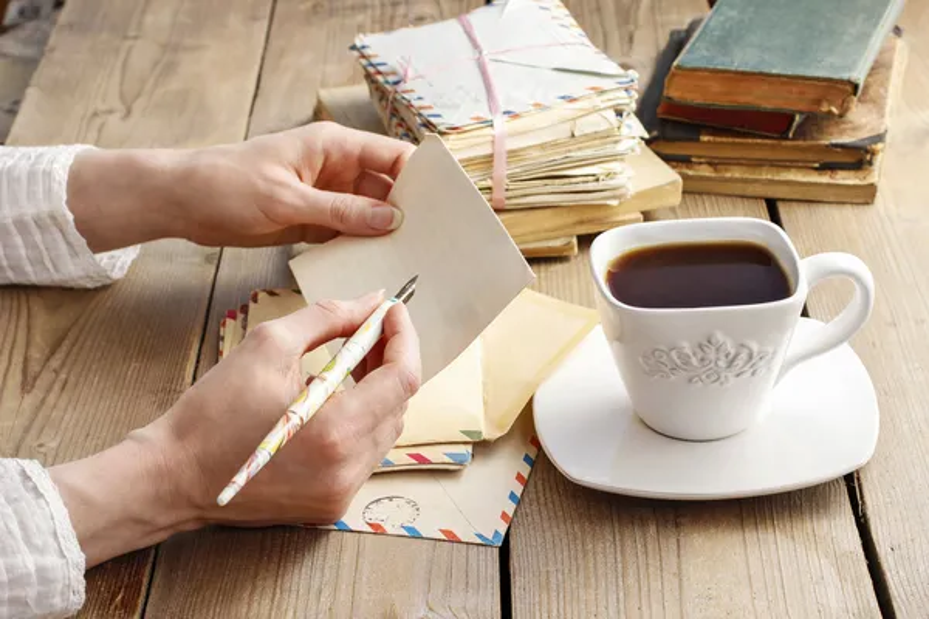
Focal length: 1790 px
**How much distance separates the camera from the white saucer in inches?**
31.3

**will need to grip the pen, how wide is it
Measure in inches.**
0.4

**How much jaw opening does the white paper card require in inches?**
4.4

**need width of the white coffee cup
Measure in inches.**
4.5

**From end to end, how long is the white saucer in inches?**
6.0

